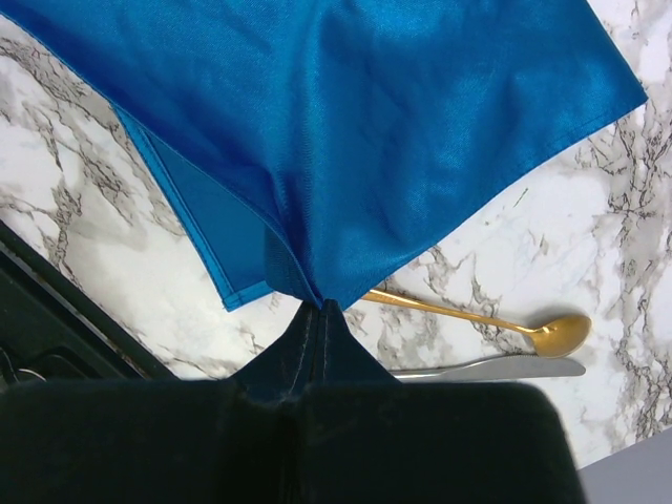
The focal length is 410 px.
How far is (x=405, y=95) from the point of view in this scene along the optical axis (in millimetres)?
205

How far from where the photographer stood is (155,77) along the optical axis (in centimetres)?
18.7

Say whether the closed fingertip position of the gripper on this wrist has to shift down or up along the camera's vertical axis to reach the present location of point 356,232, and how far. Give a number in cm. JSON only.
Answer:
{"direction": "up", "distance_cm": 3.1}

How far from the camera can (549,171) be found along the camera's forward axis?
0.245 m

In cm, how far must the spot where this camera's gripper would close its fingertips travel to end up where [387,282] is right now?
12.3

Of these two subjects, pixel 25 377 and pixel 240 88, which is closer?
pixel 240 88

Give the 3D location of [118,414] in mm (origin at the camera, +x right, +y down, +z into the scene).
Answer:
(-17, 13, 32)

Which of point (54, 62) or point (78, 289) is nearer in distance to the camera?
point (54, 62)

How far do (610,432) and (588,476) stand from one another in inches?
2.31

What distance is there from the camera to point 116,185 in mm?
223

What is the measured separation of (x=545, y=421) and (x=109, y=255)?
25.7 centimetres

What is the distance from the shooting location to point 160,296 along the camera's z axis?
255mm

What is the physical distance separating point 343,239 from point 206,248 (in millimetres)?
84

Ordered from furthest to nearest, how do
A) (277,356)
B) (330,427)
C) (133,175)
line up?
(133,175) > (277,356) > (330,427)

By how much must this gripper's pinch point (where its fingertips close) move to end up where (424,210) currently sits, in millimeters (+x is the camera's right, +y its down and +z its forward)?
(52, -43, 74)

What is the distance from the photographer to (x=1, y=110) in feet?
0.660

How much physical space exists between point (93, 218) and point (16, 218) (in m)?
0.041

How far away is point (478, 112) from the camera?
212 millimetres

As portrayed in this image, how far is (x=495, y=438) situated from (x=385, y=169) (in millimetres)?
192

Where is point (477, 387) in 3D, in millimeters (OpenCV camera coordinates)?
(11, 11, 33)

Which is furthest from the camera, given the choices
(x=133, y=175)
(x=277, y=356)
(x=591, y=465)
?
(x=591, y=465)

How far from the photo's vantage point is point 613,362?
0.322 metres

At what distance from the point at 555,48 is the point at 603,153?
0.252 ft

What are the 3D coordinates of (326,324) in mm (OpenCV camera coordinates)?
(-4, 20, 115)

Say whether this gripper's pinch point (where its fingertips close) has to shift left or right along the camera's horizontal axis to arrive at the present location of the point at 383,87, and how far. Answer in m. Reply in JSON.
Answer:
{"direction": "right", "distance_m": 0.028}

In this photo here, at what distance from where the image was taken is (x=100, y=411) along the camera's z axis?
3.2cm
